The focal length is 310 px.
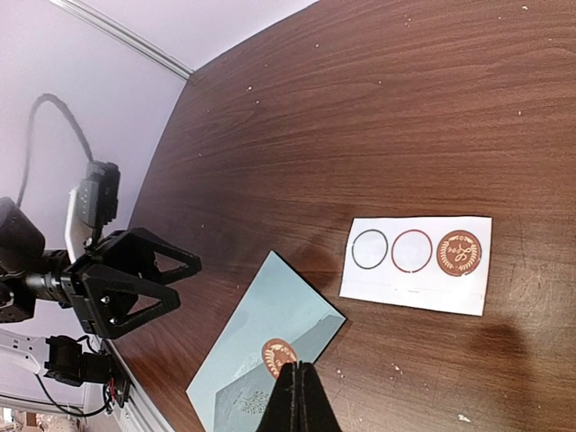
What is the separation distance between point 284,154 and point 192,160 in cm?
24.4

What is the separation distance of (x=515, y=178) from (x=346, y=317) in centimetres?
16.6

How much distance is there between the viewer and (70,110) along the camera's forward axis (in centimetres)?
58.7

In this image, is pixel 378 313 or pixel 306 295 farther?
pixel 306 295

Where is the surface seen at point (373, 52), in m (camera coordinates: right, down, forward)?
(0.093, -0.186, 0.310)

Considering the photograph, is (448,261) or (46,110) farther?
(46,110)

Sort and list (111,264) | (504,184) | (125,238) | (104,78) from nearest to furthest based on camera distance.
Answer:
(504,184)
(111,264)
(125,238)
(104,78)

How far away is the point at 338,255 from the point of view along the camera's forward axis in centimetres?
25.6

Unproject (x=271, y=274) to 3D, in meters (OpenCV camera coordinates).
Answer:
(-0.021, 0.059, 0.298)

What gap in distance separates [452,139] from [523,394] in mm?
195

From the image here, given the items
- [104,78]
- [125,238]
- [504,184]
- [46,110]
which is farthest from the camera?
[104,78]

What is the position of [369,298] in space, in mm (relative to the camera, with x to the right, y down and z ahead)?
(59, 64, 223)

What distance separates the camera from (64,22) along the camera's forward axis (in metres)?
0.53

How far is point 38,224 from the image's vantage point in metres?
0.54

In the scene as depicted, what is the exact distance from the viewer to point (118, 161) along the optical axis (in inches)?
27.22

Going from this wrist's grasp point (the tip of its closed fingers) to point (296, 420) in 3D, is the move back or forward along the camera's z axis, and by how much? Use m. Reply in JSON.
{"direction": "back", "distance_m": 0.030}

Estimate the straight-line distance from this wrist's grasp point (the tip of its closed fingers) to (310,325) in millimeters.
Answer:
160

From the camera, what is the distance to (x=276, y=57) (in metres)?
0.46

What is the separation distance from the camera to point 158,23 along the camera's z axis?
609 mm

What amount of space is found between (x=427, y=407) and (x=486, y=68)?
0.900ft

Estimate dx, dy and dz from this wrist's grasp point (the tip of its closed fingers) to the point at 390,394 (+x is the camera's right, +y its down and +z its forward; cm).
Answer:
(6.8, 7.4, 9.1)

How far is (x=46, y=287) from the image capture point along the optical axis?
0.23m

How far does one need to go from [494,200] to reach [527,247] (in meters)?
0.04

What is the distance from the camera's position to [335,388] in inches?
8.38

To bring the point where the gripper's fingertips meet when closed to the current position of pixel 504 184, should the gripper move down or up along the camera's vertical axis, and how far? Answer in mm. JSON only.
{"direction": "up", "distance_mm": 76}

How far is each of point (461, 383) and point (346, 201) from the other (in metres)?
0.18

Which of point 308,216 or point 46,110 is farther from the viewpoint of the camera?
point 46,110
